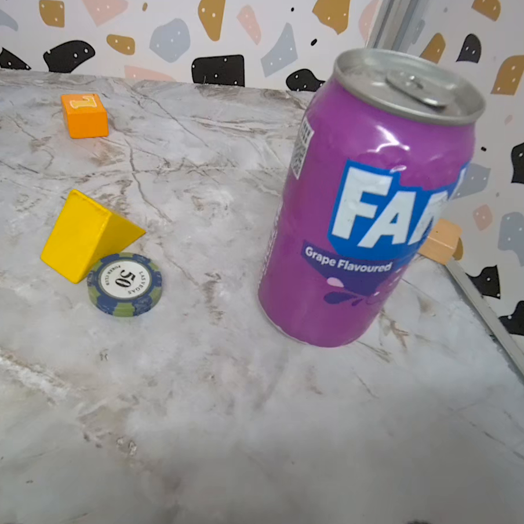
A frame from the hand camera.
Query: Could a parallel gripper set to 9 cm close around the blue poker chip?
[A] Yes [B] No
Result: A
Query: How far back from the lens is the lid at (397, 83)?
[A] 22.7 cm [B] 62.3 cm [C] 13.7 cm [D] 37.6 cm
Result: C
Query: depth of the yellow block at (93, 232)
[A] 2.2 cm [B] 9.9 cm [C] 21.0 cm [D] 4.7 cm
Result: C
